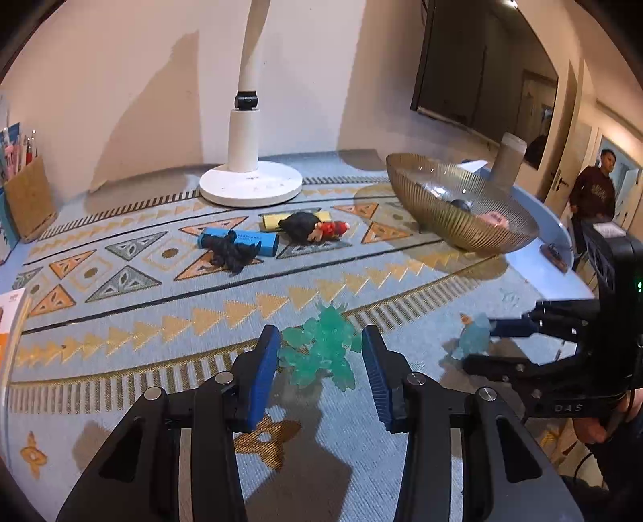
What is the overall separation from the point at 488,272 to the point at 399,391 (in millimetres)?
288

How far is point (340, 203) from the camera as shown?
1.138 feet

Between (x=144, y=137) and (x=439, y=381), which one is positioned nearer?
(x=439, y=381)

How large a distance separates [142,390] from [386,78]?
62.0cm

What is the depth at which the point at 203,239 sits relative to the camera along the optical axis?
229 mm

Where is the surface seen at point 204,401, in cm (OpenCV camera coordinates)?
(-3.5, 4.1, 6.2)

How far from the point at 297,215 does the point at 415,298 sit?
0.143 metres

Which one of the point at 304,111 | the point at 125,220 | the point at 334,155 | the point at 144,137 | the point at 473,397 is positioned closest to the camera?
the point at 473,397

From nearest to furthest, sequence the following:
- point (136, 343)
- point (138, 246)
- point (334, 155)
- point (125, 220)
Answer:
point (136, 343), point (138, 246), point (125, 220), point (334, 155)

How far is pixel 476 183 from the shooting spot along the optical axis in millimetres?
398

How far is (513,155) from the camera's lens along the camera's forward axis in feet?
1.320

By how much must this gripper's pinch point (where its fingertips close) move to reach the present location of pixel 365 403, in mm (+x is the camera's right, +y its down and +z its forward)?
(31, 52, 9)

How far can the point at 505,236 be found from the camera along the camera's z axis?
0.221 meters

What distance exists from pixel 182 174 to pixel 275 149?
18.0 centimetres

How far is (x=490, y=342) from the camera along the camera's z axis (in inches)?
7.32

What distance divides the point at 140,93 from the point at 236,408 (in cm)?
45.4

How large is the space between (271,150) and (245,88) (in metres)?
0.157

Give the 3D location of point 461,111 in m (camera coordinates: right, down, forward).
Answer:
(0.324, -0.355, 0.407)

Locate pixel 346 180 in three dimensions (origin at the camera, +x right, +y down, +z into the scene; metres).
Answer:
(0.050, -0.158, 0.425)

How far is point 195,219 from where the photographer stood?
0.887 ft

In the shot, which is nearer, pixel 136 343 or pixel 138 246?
pixel 136 343

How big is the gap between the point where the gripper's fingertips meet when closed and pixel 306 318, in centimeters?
5.7

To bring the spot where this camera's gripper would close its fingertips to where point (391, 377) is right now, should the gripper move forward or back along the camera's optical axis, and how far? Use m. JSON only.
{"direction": "back", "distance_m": 0.053}

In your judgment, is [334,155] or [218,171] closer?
[218,171]

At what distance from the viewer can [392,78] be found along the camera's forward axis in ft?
1.326

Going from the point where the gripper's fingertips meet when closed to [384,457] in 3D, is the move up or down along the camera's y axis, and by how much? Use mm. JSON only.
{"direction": "down", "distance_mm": 77}

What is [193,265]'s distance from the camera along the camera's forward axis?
0.211 meters
